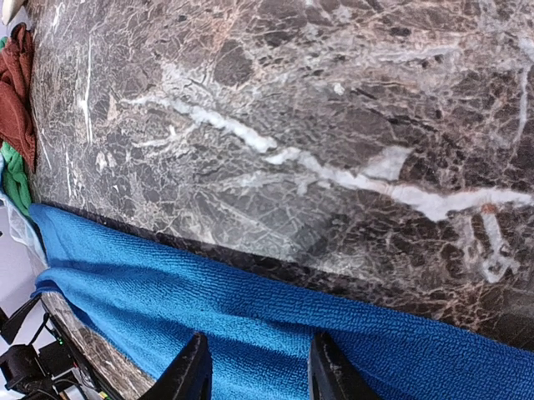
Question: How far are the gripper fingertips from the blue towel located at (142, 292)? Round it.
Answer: Roughly 8 cm

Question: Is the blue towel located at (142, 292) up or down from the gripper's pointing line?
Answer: Down

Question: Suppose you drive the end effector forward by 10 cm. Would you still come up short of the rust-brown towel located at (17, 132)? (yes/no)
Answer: Yes

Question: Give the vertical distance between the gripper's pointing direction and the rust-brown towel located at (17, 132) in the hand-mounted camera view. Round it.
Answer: Up: 5 cm

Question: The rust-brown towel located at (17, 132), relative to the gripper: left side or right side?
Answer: Left

